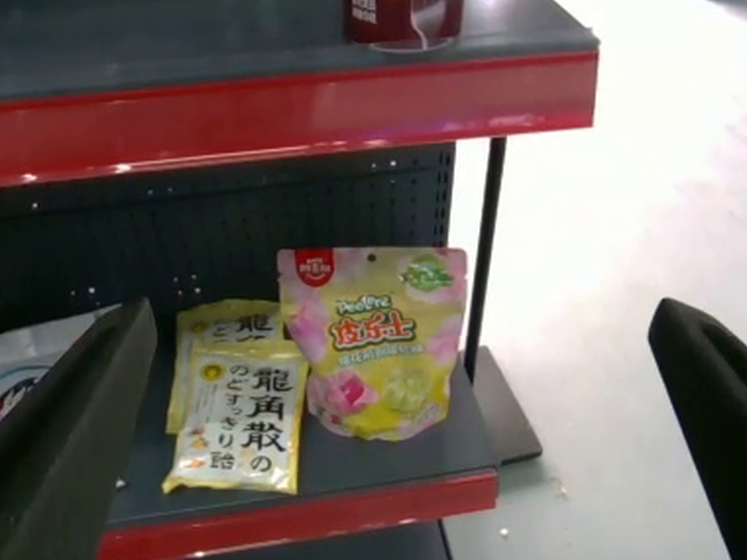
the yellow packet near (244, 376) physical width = 12 centimetres.
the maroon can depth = 33 centimetres.
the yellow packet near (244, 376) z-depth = 73 centimetres.
